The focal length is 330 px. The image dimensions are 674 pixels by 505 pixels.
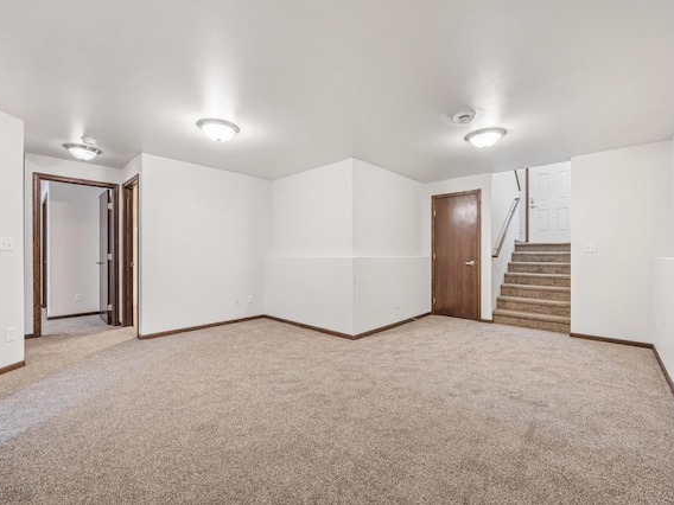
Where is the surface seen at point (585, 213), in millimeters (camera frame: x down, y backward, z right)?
(-483, -4063, 3123)

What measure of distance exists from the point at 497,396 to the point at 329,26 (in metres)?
2.71

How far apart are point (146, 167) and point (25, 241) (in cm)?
176

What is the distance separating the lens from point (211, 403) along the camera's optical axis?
234 cm

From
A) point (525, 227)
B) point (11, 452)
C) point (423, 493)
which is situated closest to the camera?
point (423, 493)

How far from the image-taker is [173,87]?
8.22ft

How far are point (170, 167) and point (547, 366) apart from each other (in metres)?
4.92

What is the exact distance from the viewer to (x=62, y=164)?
444cm

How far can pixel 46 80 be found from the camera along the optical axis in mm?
2433

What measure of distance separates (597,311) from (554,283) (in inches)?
47.7

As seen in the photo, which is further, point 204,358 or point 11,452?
point 204,358

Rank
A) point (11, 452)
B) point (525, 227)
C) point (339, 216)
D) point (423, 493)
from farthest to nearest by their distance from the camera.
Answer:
point (525, 227) > point (339, 216) > point (11, 452) > point (423, 493)

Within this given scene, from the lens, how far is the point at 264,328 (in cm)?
466

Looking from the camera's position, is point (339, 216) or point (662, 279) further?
point (339, 216)

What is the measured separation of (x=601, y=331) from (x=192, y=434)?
4.52m

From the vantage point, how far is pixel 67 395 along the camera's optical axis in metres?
2.50

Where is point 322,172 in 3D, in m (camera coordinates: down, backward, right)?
(-1.15, -4.72, -0.21)

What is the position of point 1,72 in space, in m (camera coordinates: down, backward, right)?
(-1.26, -2.34, -2.34)

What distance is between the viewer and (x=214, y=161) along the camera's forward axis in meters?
4.58

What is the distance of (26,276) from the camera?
416 cm

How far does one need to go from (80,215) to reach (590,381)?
24.7 feet

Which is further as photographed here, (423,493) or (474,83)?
(474,83)

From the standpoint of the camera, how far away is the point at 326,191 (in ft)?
15.2
